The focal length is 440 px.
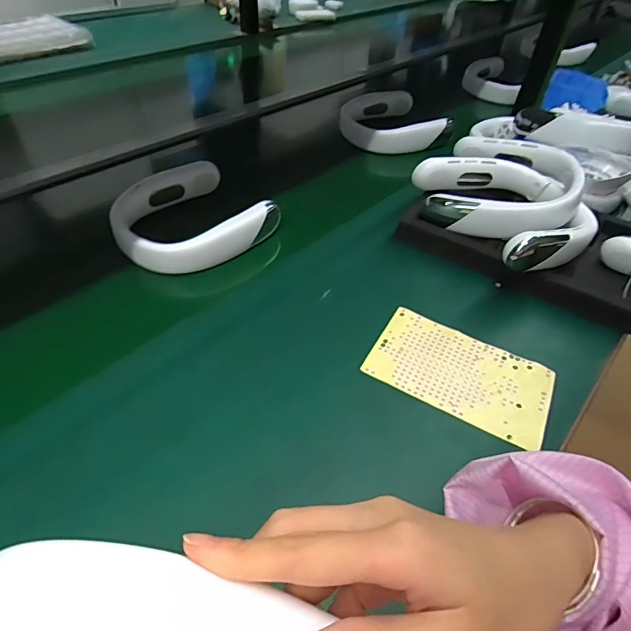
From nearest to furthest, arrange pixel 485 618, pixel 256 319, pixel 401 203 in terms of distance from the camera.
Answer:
pixel 485 618
pixel 256 319
pixel 401 203

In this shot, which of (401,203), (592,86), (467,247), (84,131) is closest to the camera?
(467,247)

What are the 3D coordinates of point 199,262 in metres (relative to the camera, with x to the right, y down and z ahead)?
(-0.156, -0.071, 0.591)

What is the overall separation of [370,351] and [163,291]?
11.03 inches

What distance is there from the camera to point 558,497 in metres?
0.267

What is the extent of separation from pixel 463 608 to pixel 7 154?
68.50 inches

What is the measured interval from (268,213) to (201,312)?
17.2 cm

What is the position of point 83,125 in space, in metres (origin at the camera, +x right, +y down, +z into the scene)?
(-0.804, -0.658, 1.525)

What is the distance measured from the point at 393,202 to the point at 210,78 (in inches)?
76.81

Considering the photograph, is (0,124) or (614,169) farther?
(0,124)

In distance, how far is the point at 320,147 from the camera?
1.954 meters

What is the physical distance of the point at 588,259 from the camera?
23.41 inches

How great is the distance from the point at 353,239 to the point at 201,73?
6.371 ft

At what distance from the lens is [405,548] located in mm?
156

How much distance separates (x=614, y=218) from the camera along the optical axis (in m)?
0.694

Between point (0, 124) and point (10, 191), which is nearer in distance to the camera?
point (10, 191)

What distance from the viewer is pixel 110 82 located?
4.865 ft

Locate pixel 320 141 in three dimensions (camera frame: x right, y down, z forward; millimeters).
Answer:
(24, -768, 1942)

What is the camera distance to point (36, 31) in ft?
3.883

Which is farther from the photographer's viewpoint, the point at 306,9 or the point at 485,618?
the point at 306,9

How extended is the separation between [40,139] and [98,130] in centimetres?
18.9

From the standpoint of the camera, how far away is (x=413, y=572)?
0.153 meters

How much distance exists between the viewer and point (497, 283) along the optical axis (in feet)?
1.933
